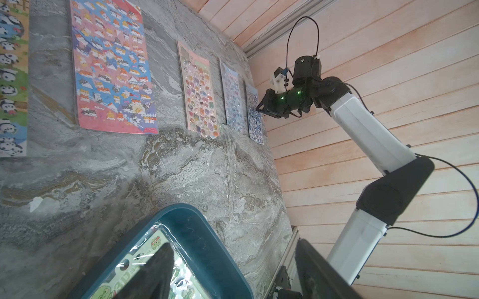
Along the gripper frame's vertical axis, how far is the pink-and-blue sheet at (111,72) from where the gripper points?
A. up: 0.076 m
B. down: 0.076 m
A.
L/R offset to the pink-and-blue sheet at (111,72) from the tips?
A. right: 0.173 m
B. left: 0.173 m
B.
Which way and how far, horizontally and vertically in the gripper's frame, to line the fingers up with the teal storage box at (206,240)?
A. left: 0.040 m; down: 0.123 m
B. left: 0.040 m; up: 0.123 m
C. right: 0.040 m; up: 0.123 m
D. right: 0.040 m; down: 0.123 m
A.
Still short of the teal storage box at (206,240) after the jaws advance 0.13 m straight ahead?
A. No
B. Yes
A.
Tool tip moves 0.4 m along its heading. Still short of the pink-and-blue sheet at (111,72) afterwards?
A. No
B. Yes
A.
